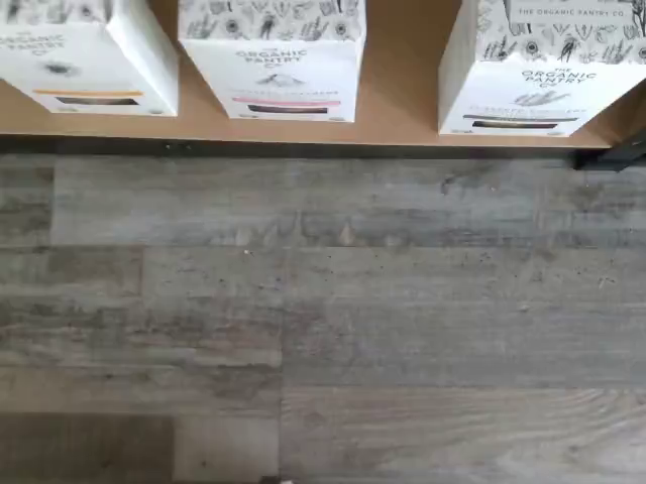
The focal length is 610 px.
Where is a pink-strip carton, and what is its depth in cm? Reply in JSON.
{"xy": [274, 55], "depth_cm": 42.3}
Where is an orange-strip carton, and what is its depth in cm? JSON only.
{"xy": [77, 49], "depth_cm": 44.1}
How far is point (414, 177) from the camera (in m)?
0.649
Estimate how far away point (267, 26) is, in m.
0.402
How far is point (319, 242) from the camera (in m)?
0.642
